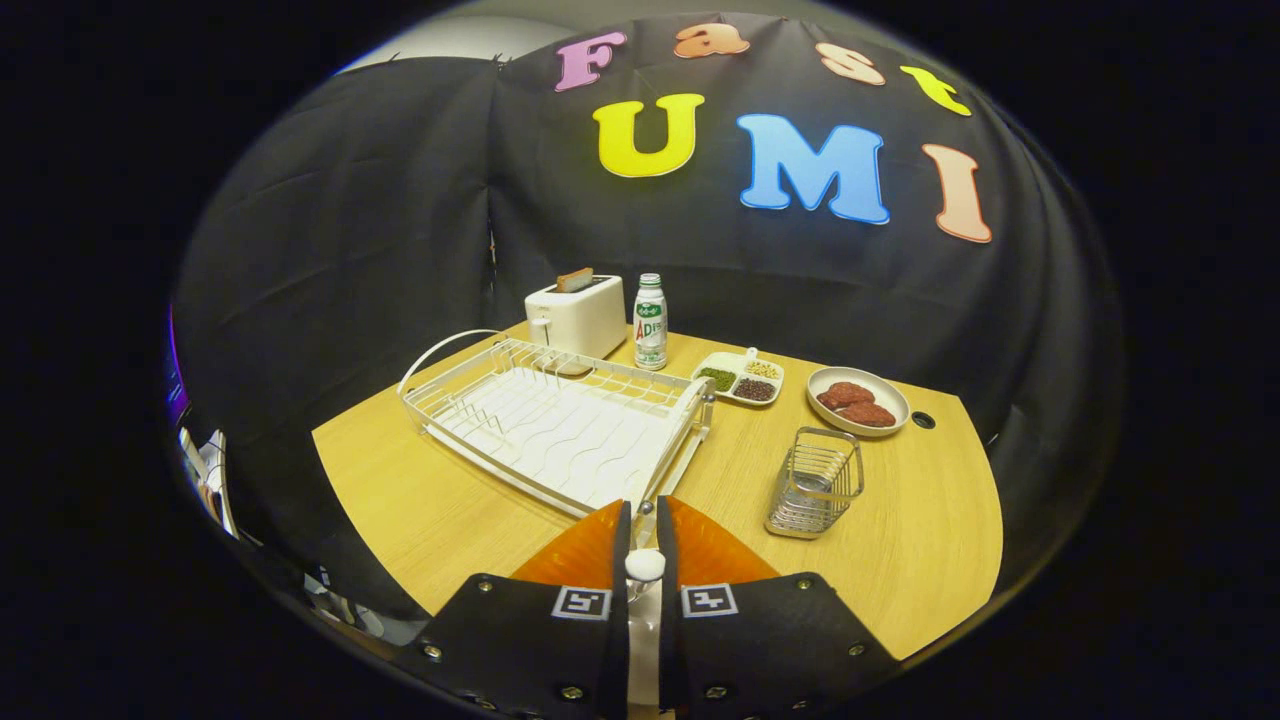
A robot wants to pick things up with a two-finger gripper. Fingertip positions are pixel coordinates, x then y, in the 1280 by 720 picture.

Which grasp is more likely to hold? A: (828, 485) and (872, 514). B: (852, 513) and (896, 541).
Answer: A

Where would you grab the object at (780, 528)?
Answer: [[775, 485], [854, 506]]

